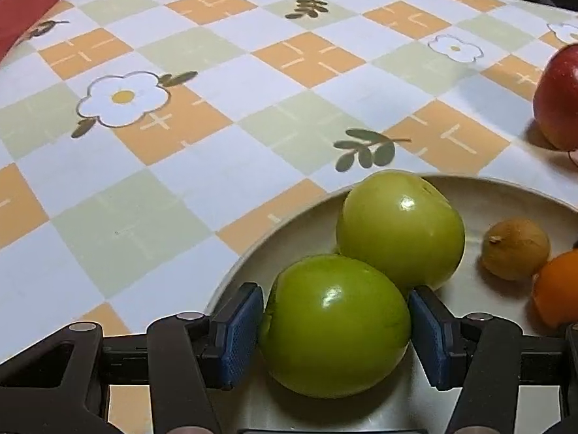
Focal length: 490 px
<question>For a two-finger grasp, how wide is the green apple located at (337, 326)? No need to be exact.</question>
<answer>4 centimeters</answer>
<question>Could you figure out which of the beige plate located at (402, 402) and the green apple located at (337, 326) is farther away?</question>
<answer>the beige plate</answer>
